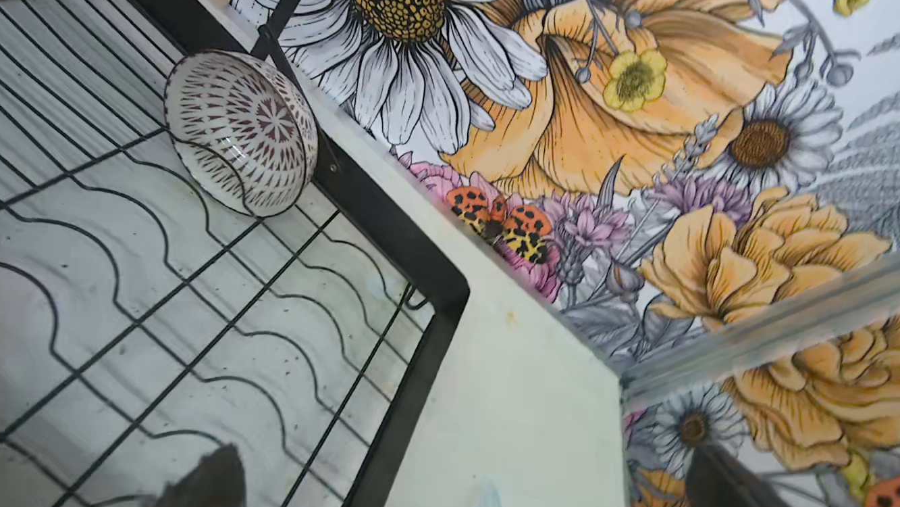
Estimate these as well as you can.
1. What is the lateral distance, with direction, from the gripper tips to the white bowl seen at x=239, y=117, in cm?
Around 17.5 cm to the left.
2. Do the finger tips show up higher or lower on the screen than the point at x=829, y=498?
In the image, the finger tips appear higher than the point at x=829, y=498.
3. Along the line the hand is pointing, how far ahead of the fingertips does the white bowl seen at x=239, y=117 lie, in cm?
29.0 cm.
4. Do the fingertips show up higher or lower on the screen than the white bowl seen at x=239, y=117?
The fingertips are lower in the image.
